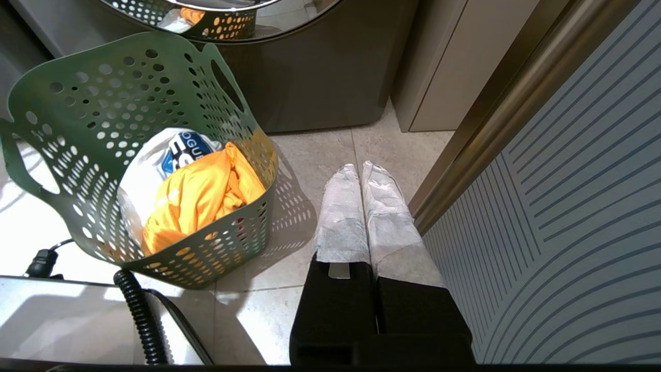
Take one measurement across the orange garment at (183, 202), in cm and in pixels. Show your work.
Real span ≈ 21.3 cm
Opposite edges: (146, 222), (251, 166)
Span in pixels = √((251 − 146)² + (222 − 166)²) = 119 px
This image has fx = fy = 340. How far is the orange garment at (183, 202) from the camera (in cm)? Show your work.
Depth = focal length × real span / span in pixels = 340 × 21.3 / 119 = 60.9 cm
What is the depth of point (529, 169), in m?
0.344
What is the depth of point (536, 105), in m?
0.315
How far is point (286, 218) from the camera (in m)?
0.769
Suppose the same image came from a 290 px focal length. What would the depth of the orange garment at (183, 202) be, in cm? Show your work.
Depth = focal length × real span / span in pixels = 290 × 21.3 / 119 = 51.9 cm
